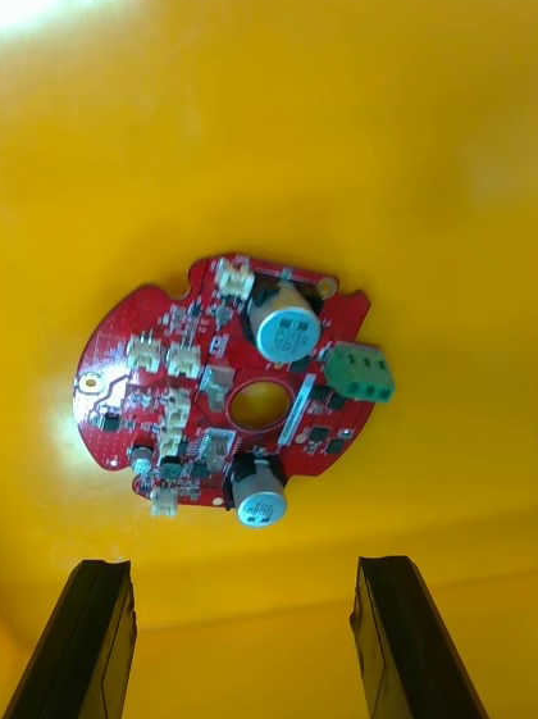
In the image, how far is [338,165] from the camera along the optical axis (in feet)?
0.411

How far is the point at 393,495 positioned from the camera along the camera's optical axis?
7.44 inches

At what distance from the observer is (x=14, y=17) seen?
4.11 inches

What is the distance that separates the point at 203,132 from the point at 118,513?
13.9cm

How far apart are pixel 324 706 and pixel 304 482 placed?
0.095 m

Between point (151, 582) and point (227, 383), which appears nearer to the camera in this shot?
point (227, 383)

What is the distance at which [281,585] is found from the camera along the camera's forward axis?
21.6 centimetres

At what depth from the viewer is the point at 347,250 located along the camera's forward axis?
138mm

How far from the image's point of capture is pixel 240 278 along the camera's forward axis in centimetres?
12.2

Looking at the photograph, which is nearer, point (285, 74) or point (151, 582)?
point (285, 74)

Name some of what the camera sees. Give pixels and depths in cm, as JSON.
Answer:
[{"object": "circuit board", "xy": [229, 377], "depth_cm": 14.3}]

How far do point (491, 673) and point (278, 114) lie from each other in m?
0.217

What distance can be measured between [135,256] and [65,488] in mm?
95

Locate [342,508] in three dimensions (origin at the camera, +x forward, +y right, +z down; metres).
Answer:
(0.192, 0.027, 0.055)

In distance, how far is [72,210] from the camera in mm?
128

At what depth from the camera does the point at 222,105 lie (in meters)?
0.116

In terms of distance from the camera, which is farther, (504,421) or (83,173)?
(504,421)

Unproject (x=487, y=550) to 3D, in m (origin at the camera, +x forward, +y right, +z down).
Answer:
(0.208, 0.088, 0.077)
